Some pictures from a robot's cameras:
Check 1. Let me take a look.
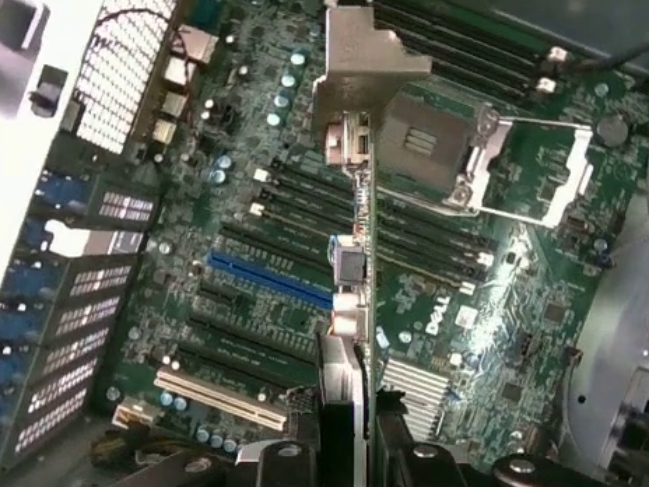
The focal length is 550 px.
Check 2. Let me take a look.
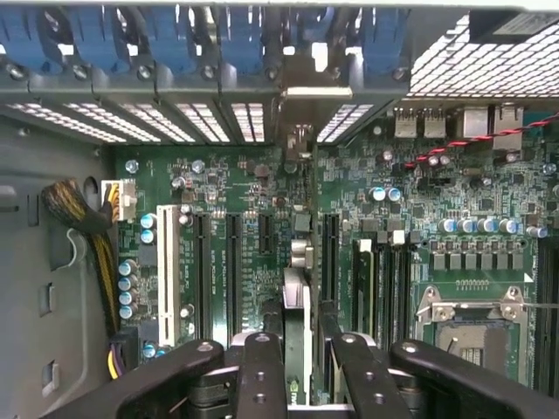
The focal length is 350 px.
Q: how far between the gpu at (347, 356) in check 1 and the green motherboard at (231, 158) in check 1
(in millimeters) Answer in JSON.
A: {"result_mm": 228}
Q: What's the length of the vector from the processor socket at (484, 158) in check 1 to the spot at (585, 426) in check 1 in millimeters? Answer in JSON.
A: {"result_mm": 196}
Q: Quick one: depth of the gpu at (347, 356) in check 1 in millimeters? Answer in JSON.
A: {"result_mm": 150}
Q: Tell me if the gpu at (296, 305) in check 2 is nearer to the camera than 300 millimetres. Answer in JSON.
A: {"result": true}
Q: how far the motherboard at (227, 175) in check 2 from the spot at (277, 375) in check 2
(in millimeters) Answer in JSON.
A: {"result_mm": 152}
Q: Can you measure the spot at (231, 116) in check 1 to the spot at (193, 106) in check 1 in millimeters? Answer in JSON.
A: {"result_mm": 25}
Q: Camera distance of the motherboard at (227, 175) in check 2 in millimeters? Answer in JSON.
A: {"result_mm": 219}
